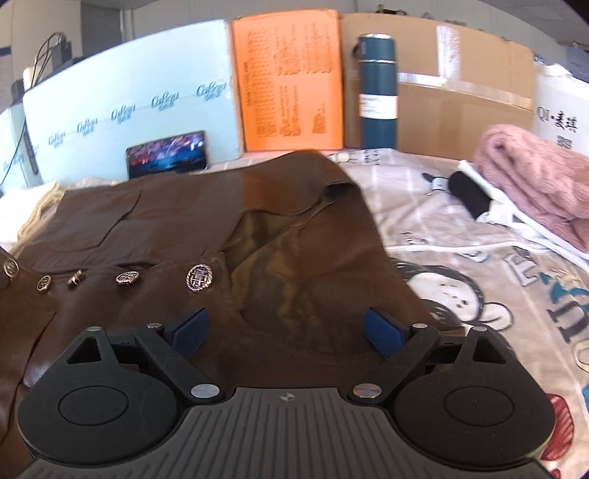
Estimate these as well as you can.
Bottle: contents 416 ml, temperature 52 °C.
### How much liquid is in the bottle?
416 ml

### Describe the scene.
A dark brown garment with metal buttons lies on a surface covered with a cartoon-print cloth, with a black gripper in the foreground. Behind it are boxes, a bottle and a small device with a lit screen. A pink fabric item is on the right.

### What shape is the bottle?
It is an upright cylinder.

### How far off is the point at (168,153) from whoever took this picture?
44.5 cm

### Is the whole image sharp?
No, the print and items toward the right look somewhat blurry.

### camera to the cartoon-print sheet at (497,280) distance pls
16.9 cm

